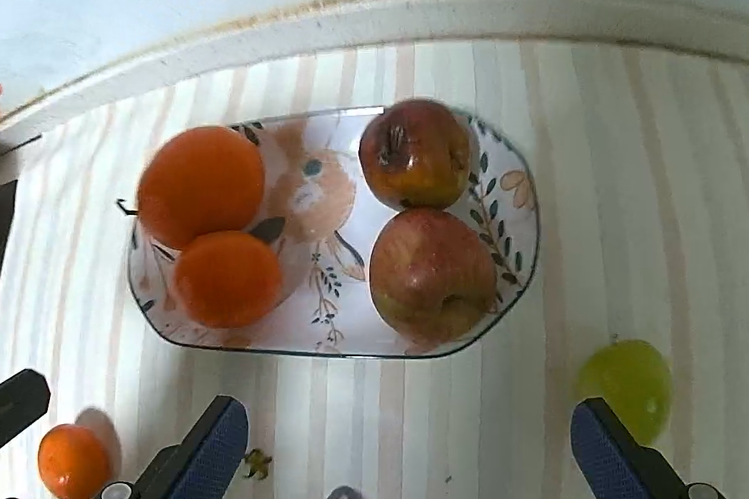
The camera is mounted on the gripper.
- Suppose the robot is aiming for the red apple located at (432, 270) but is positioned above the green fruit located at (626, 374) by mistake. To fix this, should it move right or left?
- Left.
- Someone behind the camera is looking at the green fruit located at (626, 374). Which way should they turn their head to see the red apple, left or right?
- Left.
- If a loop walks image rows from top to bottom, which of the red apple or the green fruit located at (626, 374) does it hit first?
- The red apple.
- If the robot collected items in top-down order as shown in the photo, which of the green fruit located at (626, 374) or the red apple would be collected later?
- The green fruit.
